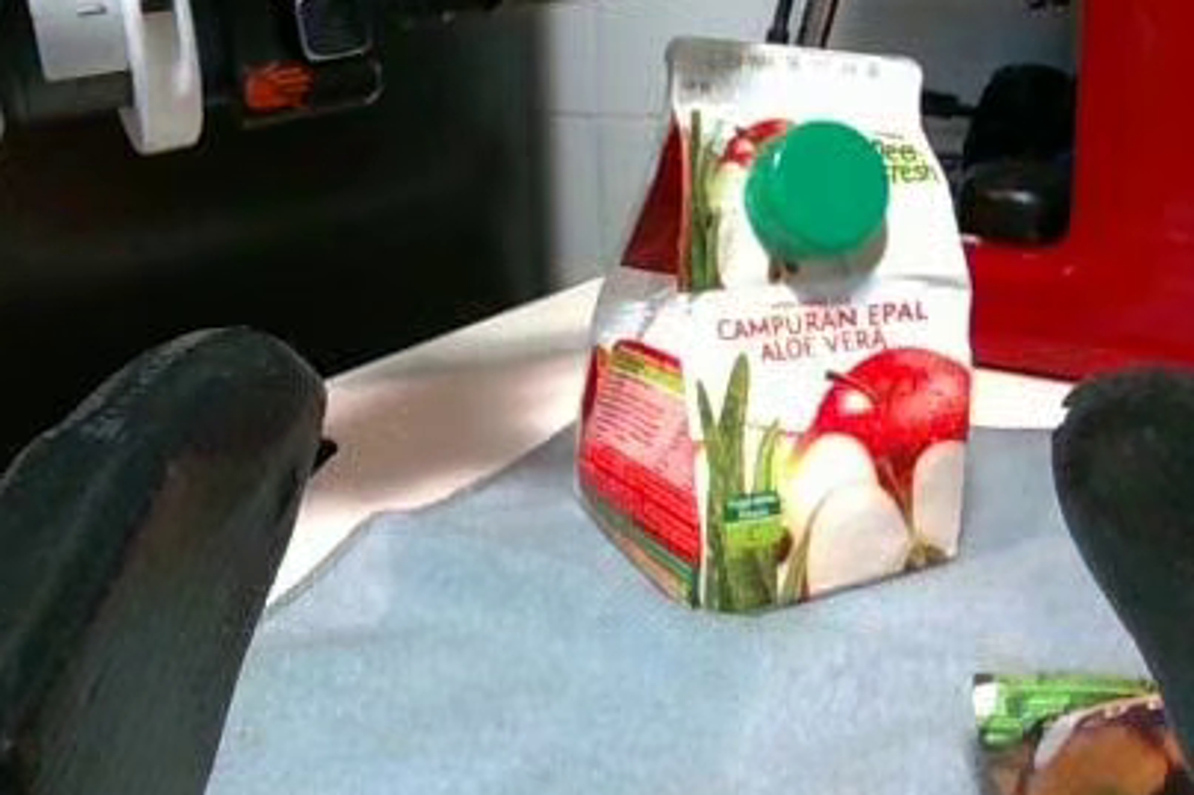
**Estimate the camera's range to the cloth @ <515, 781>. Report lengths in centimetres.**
19.9 centimetres or so.

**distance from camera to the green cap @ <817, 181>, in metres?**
Close to 0.251 metres.

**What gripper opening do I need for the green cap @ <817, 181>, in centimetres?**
About 3.1 centimetres, judging by the image.

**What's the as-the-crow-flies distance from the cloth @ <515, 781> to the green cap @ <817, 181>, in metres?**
I'd say 0.132 metres.

